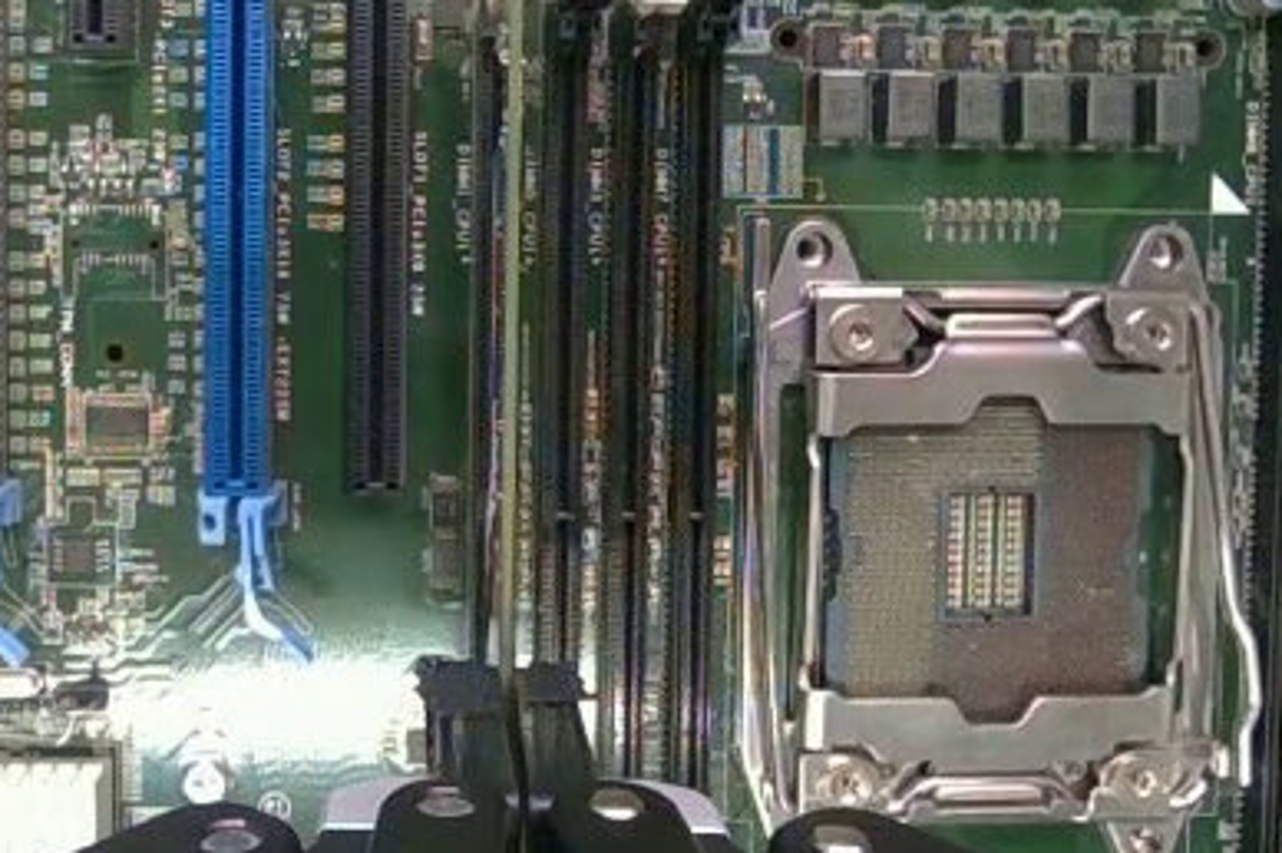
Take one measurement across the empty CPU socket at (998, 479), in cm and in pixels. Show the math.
True span ≈ 8.3 cm
Edge pixels: (992, 815), (1003, 286)
Span in pixels = sqrt((1003 - 992)^2 + (815 - 286)^2) = 529 px
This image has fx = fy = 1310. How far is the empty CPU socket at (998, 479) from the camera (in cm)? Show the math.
Distance from the camera = focal length * true span / span in pixels = 1310 * 8.3 / 529 = 20.6 cm
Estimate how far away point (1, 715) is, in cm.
20.1
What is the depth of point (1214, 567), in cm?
20.4
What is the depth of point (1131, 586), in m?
0.204
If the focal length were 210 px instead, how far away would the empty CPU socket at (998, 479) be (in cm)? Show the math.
Distance from the camera = focal length * true span / span in pixels = 210 * 8.3 / 529 = 3.3 cm
